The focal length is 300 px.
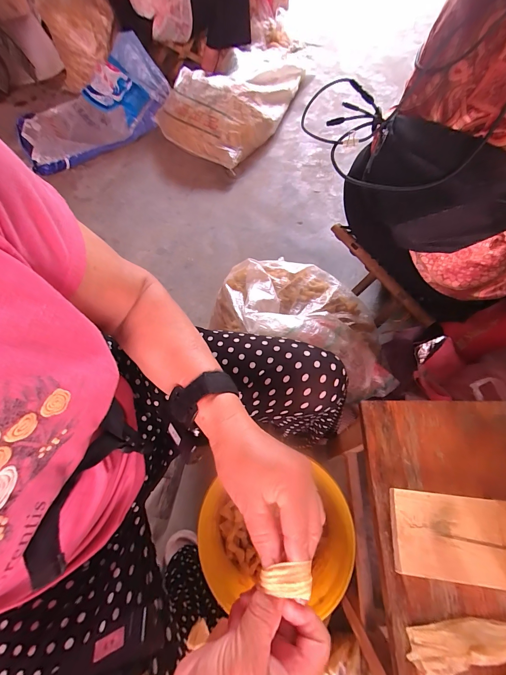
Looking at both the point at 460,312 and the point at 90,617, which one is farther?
the point at 460,312

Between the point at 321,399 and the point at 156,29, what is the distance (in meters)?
1.771

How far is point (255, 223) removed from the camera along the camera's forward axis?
1.110 m

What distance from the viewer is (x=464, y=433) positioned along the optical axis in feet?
1.181

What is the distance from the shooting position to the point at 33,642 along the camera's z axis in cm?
29.1

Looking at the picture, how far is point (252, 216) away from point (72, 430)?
3.379 feet

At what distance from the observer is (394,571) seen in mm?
307

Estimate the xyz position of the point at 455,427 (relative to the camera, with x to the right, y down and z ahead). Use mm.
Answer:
(245, 109, 364)

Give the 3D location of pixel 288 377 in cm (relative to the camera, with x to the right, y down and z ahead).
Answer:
(4.2, 4.8, 36.0)

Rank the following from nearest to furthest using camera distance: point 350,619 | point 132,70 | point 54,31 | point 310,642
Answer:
point 310,642, point 350,619, point 132,70, point 54,31

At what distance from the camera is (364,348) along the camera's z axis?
25.16 inches

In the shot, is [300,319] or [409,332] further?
[409,332]

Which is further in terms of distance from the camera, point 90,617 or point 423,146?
point 423,146

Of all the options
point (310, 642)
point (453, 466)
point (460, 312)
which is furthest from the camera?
point (460, 312)

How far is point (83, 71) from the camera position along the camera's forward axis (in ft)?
4.795

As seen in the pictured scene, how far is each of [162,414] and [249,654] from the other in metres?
0.273

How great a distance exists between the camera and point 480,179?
0.410 m

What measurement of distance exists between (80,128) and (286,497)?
1759 mm

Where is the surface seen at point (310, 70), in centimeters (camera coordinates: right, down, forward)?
(28.5, -131.2, 148.2)

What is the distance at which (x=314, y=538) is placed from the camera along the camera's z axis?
0.233 m

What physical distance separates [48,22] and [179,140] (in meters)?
0.889

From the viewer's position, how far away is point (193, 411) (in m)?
0.288

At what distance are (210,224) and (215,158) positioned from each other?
28.8cm
